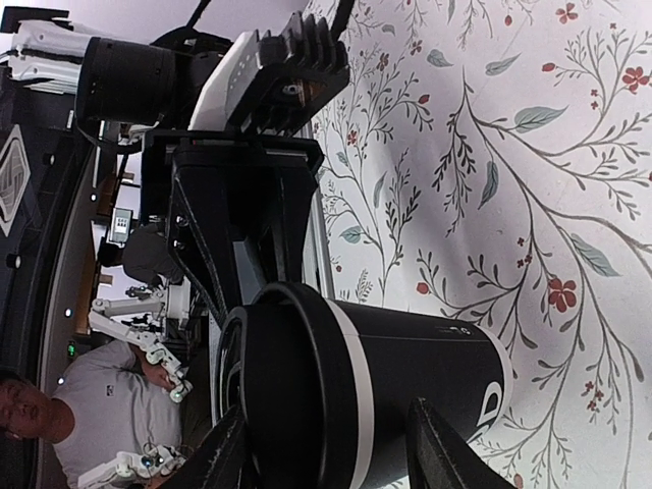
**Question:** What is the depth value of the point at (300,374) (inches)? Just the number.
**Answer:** 3.5

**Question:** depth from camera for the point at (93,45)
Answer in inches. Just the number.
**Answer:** 5.9

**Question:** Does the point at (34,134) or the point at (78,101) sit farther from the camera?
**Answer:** point at (34,134)

